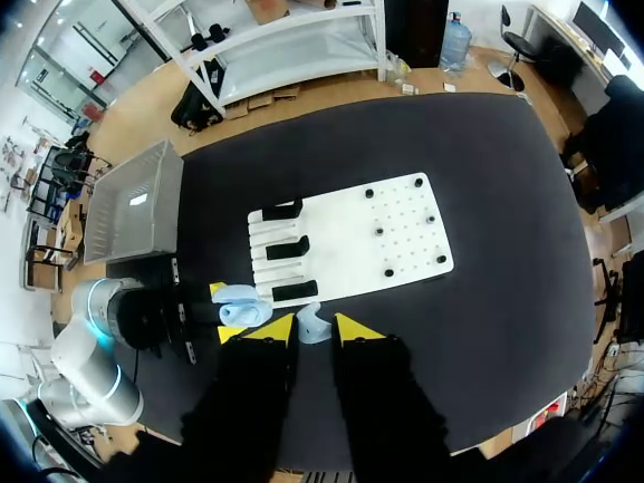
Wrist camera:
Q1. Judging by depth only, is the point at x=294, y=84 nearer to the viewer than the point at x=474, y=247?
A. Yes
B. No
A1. B.

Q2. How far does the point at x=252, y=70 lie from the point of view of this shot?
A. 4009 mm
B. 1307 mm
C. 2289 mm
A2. B.

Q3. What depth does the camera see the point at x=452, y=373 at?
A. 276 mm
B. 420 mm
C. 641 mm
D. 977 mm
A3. A.

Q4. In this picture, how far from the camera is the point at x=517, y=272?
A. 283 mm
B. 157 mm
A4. A.

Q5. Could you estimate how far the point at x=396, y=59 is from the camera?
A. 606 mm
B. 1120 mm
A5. B.

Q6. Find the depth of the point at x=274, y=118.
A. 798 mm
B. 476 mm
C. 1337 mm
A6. C.

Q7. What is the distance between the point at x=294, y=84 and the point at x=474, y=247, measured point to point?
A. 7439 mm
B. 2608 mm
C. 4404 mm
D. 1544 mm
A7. D.

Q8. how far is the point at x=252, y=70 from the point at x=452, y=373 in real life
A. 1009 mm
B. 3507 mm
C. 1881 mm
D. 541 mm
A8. C.

